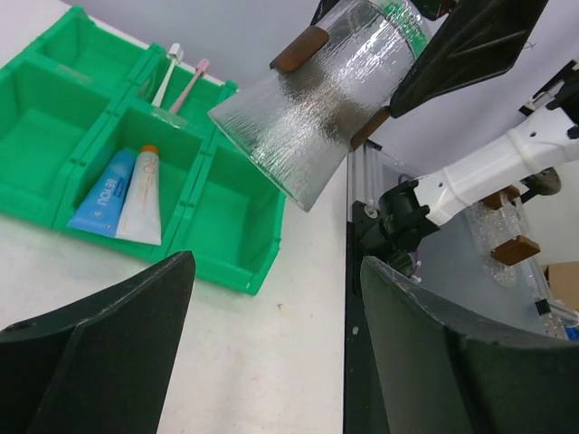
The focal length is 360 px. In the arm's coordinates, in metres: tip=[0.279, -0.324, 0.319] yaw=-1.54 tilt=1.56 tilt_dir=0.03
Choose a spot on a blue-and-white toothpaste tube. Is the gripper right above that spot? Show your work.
Blue-and-white toothpaste tube: at (97, 216)
Spot straight below the gripper: (152, 400)
Gap right in the picture ≈ -0.107 m
Gap up in the picture ≈ 0.157 m
Picture right, in the arm's axes = (cos(yaw), sin(yaw)) = (cos(-1.54), sin(-1.54)) = (0.031, -1.000)
Picture up, in the arm's axes = (-sin(yaw), cos(yaw)) = (1.000, 0.031)
Move = gap right × picture right + gap up × picture up = -0.107 × (0.031, -1.000) + 0.157 × (1.000, 0.031) = (0.154, 0.112) m
New position = tip + move = (0.279, -0.324) + (0.154, 0.112) = (0.433, -0.212) m
Distance to move = √(0.154² + 0.112²) = 0.190 m
Lined up (within 0.02 m)? 0.190 ≥ 0.02, so no
